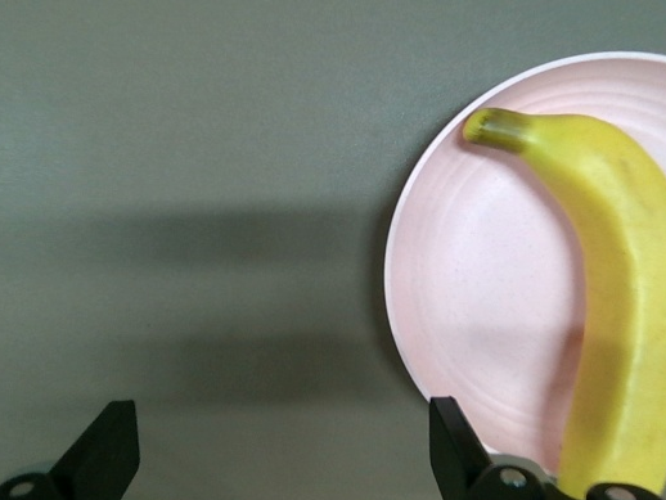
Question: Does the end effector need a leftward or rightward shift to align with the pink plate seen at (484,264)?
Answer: right

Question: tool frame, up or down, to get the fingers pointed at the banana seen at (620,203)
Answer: up

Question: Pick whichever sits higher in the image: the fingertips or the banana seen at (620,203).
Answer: the banana seen at (620,203)

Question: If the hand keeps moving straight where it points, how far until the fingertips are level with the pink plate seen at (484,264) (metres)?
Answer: roughly 0.085 m

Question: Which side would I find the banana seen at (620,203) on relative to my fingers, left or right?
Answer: right

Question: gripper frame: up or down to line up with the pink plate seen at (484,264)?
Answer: up

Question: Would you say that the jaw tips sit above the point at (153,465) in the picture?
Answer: yes

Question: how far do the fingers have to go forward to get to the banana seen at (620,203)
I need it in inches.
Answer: roughly 1.8 in

